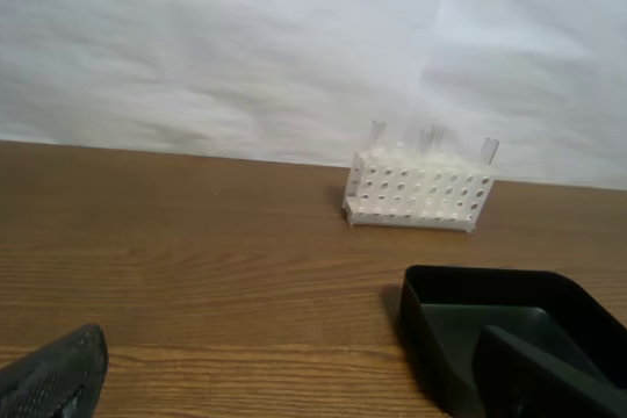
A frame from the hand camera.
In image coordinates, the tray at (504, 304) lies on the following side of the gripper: right.
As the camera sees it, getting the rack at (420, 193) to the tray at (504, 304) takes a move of 0.050 meters right, 0.120 meters down and 0.104 meters back.
